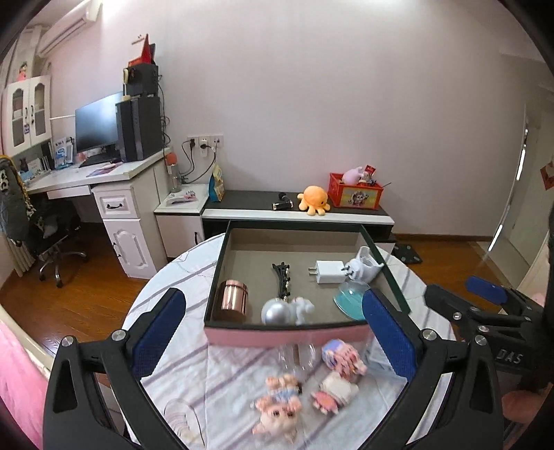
The range from the camera to the spot at pixel <264, 58> is 39.7 inches.
As the crow flies, the pig figures @ <277, 404> to the box @ <287, 336> is 3.5 inches.
The spot at pixel <370, 305> and the spot at pixel <240, 295> sit about 8.5 inches from each other.
The z-distance from the camera to the spot at pixel <382, 243> is 49.5 inches.
The distance from the camera to the pig figures @ <277, 404> is 6.6 inches.
The z-distance from the camera to the box @ <287, 336> is 9.4 inches.
